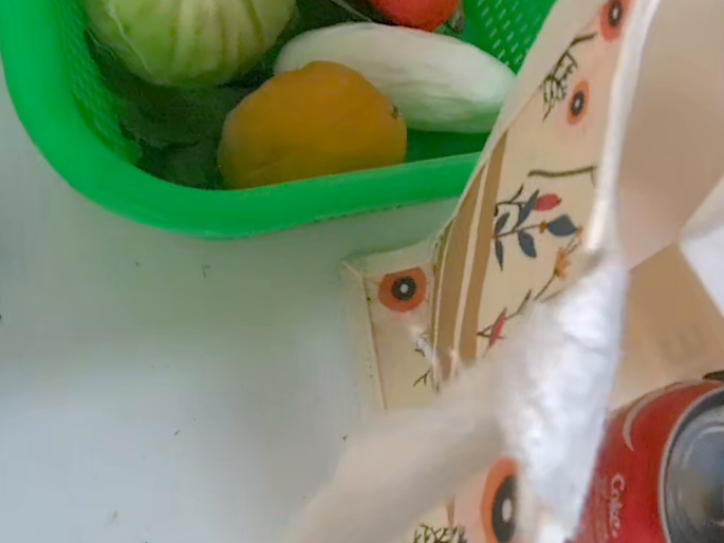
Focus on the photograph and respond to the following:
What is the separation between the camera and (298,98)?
324 millimetres

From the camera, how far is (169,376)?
34.6 centimetres

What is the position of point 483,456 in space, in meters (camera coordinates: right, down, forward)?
(0.017, 0.023, 0.092)

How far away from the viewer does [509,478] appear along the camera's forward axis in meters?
0.090

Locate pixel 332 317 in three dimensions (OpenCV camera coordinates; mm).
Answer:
(-11, 22, 368)

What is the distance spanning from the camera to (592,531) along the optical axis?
0.169 metres

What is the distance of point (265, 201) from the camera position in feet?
0.924

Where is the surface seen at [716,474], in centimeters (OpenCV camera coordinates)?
(8.5, 4.6, 15.4)

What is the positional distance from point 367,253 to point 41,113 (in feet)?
0.520

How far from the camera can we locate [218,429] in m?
0.342

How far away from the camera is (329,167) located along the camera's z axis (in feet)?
1.052

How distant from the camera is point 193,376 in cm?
34.8

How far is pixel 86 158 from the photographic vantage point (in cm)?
27.4
